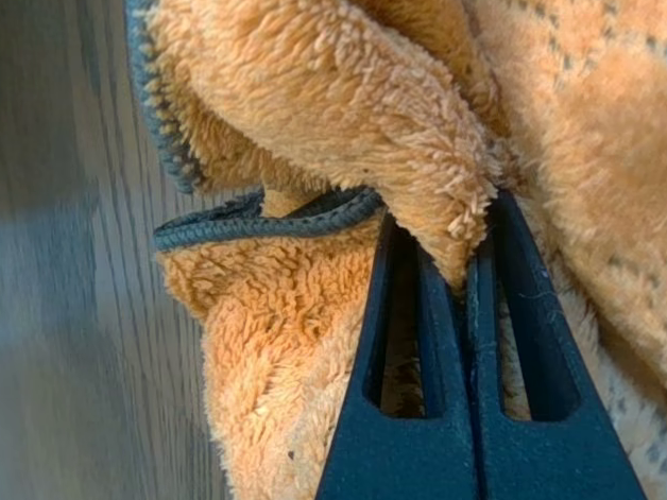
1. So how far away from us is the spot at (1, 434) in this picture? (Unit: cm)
About 40 centimetres from the camera.
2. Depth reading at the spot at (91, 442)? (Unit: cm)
It's 31 centimetres away.
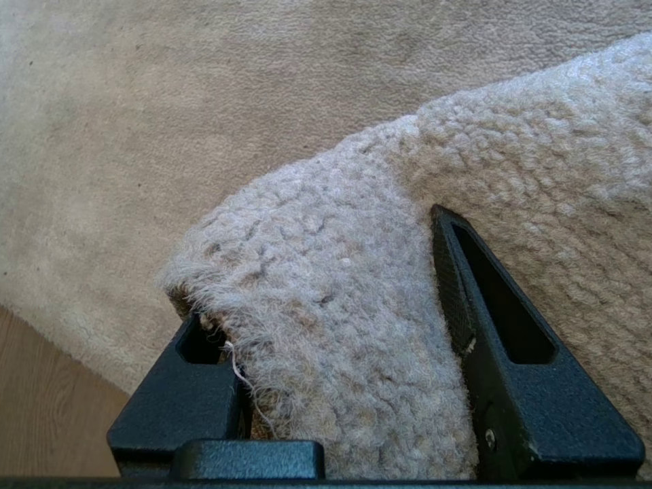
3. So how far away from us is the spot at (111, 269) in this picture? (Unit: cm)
About 53 centimetres from the camera.
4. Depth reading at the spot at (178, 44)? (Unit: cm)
It's 55 centimetres away.
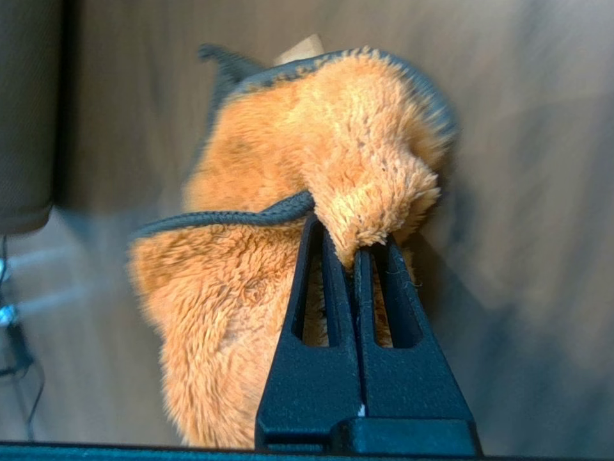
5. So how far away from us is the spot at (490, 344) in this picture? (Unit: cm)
About 13 centimetres from the camera.
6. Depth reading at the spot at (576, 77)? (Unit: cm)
It's 10 centimetres away.
